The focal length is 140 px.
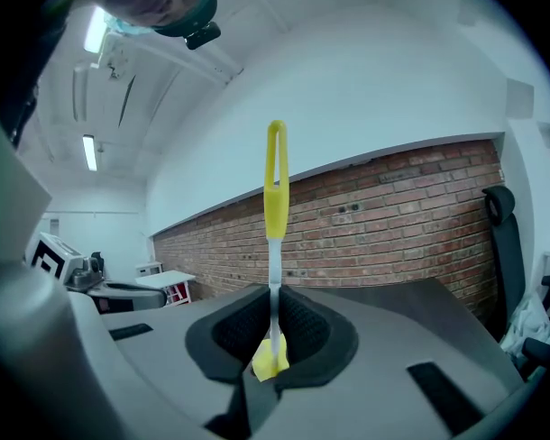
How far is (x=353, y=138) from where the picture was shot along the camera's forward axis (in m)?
0.53

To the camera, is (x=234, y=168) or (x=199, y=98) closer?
(x=234, y=168)

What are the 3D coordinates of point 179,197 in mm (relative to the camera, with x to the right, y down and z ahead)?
(-1173, -278, 1484)

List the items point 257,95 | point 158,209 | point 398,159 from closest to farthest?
point 398,159
point 257,95
point 158,209

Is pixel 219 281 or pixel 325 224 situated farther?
pixel 219 281

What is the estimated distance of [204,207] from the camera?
1.16 metres

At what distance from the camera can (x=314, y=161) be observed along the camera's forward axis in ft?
2.11

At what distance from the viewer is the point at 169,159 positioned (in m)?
1.82

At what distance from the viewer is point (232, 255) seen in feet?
3.84

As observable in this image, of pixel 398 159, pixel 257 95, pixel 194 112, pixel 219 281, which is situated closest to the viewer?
pixel 398 159

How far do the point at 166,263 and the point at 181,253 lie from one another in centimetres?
103.3

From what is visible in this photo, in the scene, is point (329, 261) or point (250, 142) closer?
point (329, 261)

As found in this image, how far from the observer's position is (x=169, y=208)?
1.71 m

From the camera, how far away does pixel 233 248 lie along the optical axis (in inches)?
45.74

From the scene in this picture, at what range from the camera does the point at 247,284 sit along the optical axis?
1076 mm

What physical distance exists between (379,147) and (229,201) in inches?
39.49

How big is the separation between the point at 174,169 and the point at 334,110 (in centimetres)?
205.7

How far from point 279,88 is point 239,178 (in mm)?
718

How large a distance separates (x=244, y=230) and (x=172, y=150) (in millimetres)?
1959

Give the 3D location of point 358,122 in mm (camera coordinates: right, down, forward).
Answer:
(403, -473, 513)

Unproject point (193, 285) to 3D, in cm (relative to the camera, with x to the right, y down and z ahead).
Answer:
(-112.0, 90.3, 163.1)

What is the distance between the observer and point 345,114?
0.54 metres

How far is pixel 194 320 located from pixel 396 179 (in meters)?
0.86
